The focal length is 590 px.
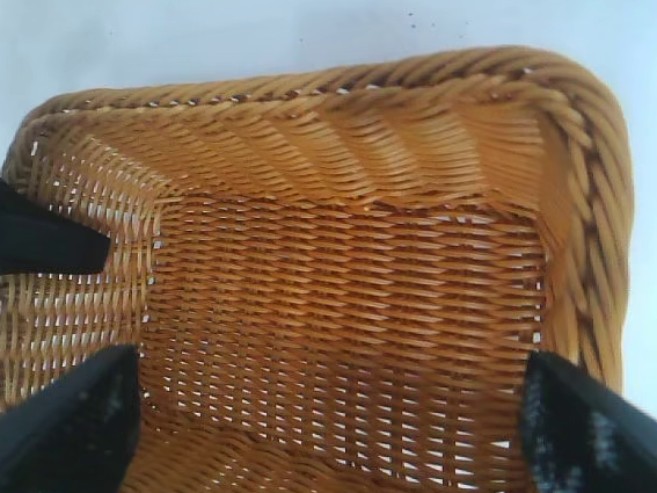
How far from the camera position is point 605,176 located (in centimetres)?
18.4

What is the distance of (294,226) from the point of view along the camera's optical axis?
33.3cm

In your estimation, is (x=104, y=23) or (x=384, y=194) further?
(x=104, y=23)

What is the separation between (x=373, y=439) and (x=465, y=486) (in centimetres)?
5.0

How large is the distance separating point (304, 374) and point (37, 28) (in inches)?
14.24

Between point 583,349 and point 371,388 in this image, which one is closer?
point 583,349

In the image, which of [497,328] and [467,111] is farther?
[497,328]

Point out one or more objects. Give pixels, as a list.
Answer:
- basket [304, 86]

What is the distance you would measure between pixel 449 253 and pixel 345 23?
14.6cm

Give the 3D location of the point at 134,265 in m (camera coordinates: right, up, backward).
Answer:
(-0.115, -0.011, -0.356)

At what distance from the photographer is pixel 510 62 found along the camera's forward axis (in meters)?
0.194

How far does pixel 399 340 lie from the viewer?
0.980 feet

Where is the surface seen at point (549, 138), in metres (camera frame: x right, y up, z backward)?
(0.074, 0.036, -0.202)

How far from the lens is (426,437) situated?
29.0 cm

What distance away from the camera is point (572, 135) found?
0.190m

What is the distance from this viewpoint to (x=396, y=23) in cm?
32.2

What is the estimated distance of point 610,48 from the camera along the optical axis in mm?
271

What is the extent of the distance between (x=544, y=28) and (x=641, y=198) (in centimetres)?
9.3
